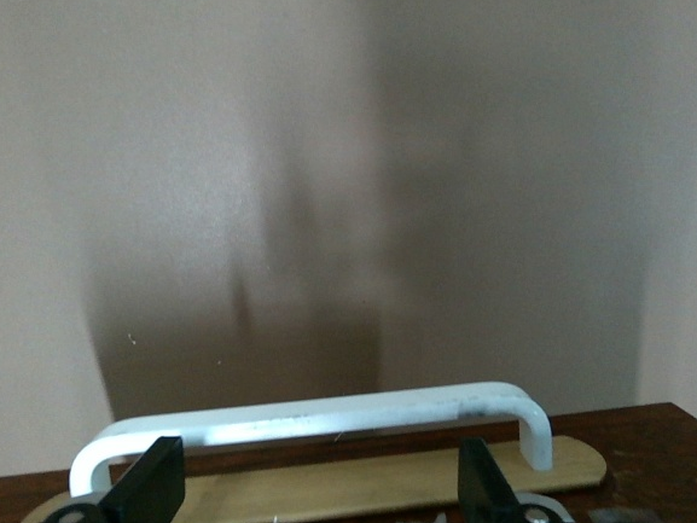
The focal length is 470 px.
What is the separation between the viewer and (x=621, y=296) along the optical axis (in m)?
0.305

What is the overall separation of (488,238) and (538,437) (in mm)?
144

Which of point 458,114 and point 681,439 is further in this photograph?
point 458,114

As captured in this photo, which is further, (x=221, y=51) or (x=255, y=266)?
(x=255, y=266)

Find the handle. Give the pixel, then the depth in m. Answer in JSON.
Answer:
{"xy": [313, 418], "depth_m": 0.166}

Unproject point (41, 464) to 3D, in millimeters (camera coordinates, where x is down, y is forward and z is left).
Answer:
(135, 308, 205)

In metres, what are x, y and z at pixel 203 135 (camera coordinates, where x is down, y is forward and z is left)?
(-0.071, 0.266, 0.082)

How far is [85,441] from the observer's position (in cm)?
30.6

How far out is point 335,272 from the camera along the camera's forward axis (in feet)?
0.952

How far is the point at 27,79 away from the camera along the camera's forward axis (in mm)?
253

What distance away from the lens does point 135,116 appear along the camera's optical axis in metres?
0.261

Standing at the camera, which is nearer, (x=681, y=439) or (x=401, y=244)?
(x=681, y=439)

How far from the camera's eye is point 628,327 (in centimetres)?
31.1

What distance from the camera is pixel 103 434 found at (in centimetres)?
16.7

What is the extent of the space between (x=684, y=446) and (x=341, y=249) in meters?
0.195

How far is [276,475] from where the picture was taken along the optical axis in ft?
0.606

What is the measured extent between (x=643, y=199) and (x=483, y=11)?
0.151m

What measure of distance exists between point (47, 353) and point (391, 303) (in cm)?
21.8
